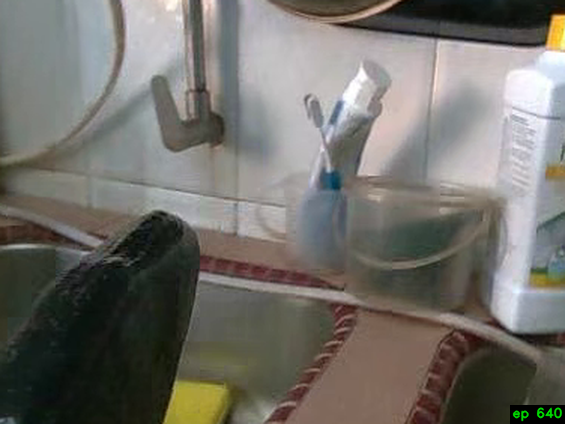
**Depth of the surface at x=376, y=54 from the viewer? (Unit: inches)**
20.6

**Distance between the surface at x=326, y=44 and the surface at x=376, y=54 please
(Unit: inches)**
1.8

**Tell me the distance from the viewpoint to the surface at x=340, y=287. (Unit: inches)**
19.9

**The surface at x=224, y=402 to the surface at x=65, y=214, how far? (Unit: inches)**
10.9

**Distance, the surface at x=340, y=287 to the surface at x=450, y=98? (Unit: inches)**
7.3

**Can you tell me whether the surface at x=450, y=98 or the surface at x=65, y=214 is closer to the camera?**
surface at x=450, y=98

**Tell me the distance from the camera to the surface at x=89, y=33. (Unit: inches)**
25.3

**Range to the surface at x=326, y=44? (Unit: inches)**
21.2

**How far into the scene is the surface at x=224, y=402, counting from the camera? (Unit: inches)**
22.3

